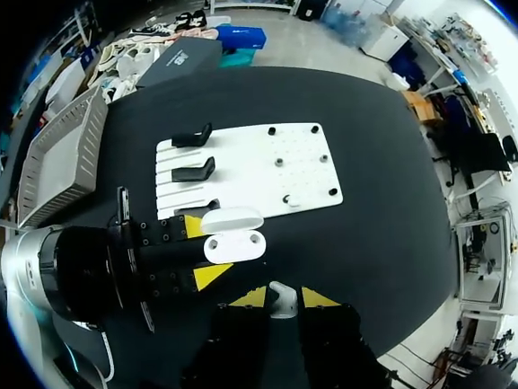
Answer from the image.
| the open case near (234, 245) est. width | 3.9cm |
| direct distance the plate near (264, 166)–the open case near (234, 245) | 17.8cm |
